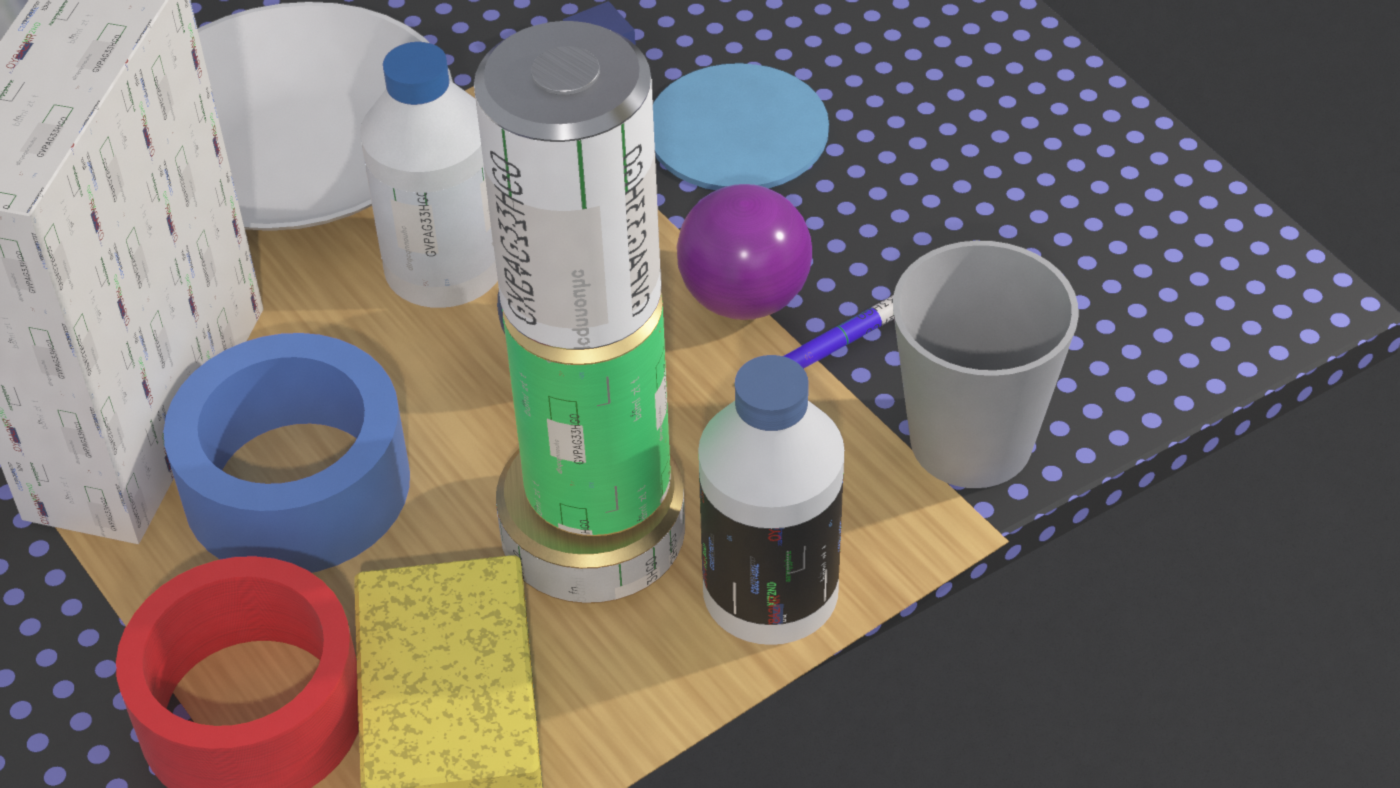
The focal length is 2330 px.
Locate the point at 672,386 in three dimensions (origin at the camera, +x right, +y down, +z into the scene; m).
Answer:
(-0.013, -0.004, 1.134)

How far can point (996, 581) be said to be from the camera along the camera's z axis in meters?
1.796

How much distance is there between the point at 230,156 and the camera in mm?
1242

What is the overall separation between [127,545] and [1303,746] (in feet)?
3.129

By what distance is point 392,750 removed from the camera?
3.162 feet

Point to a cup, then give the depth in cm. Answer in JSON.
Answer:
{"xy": [980, 330], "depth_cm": 109.5}

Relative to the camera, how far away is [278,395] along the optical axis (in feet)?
3.627

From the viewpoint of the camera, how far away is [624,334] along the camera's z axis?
0.935 metres

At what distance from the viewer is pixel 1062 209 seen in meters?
1.210

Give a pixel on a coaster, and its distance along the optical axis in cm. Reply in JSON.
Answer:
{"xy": [739, 126], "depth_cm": 125.1}

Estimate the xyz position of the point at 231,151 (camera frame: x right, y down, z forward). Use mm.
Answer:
(-250, -130, 1245)

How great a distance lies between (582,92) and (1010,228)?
0.400 metres

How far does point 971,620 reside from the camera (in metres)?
1.772

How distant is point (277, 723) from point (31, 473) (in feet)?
0.629

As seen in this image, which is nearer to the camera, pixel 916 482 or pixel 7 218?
pixel 7 218

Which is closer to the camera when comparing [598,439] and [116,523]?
[598,439]

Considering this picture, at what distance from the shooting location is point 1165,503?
1.843 m

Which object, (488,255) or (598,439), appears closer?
(598,439)

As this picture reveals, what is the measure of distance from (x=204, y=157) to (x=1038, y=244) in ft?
1.382
